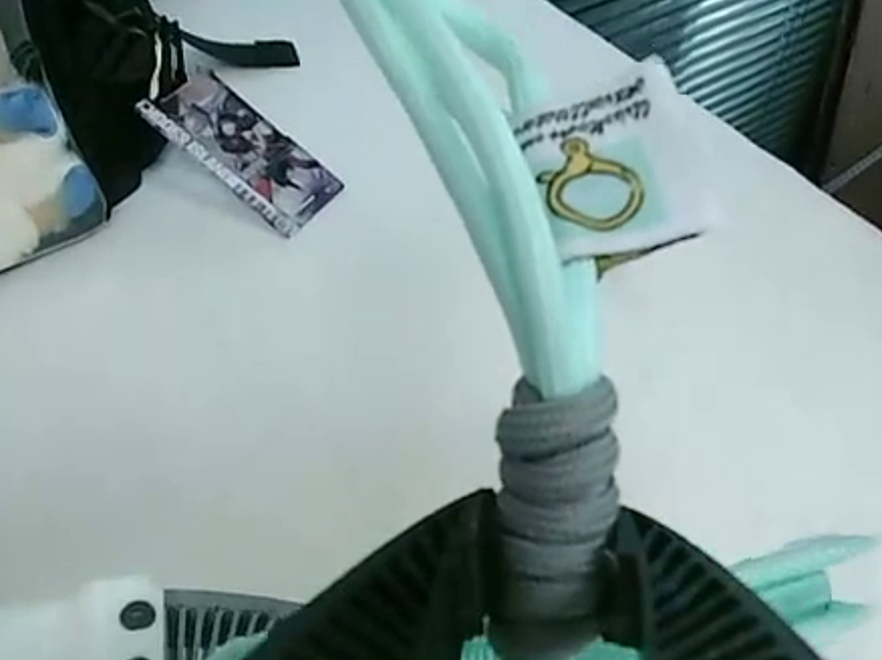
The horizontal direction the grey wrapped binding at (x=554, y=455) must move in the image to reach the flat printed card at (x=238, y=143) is left.
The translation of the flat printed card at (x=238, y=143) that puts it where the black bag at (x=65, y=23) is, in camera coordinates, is 0.060 metres left, 0.041 metres up and 0.052 metres back.
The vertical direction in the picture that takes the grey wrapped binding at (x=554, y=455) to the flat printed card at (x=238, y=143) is up.
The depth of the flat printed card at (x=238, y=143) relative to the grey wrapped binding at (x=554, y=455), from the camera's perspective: farther.
